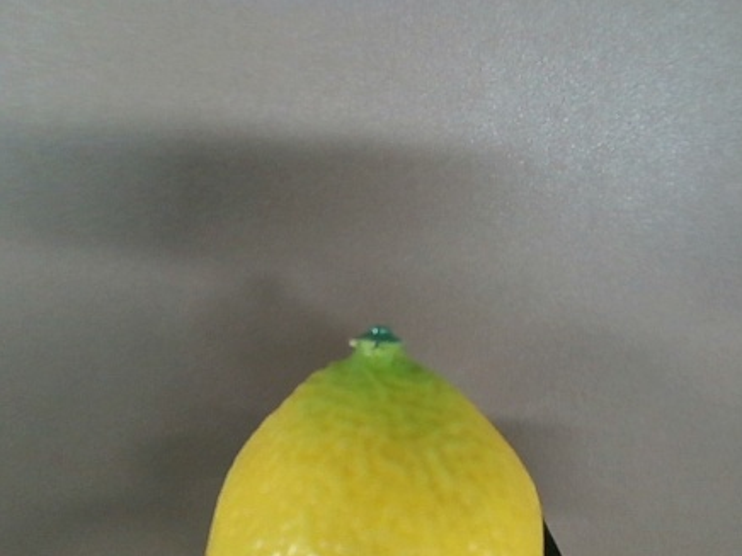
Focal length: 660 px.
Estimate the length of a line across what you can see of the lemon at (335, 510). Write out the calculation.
True size ≈ 5.6 cm
Opposite edges: (215, 510), (540, 510)
Apparent size = 540 − 215 = 325 px
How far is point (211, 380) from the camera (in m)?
0.188
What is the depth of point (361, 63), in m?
0.171
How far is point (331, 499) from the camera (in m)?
0.099
